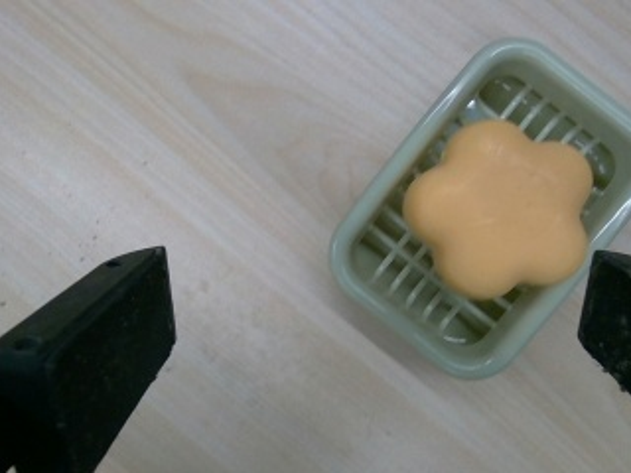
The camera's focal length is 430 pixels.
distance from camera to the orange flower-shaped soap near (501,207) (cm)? 14.4 centimetres
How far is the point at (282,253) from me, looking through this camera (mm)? 203 millimetres
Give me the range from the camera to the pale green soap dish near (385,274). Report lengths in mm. 190 millimetres
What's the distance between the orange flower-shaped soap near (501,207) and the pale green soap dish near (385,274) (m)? 0.063 metres
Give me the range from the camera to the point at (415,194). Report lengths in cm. 15.4 centimetres
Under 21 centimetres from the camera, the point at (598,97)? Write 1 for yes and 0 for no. 1
